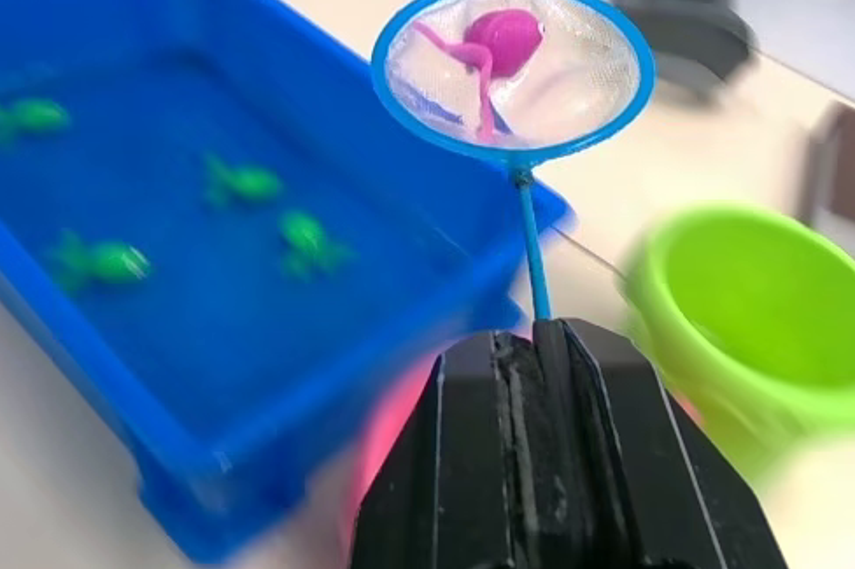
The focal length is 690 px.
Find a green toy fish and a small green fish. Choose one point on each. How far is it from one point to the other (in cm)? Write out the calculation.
Green toy fish: pixel (28, 114), depth ≈ 33.9 cm
Small green fish: pixel (312, 251), depth ≈ 32.5 cm
Difference in the image plane ≈ 16.3 cm
Depth difference = 33.9 - 32.5 = 1.4 cm
Total distance = sqrt(difference in the image plane^2 + depth difference^2) = sqrt(16.3^2 + 1.4^2) = 16.4 cm
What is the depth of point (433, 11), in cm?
19.5
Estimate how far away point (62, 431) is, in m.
0.253
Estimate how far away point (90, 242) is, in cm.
30.1
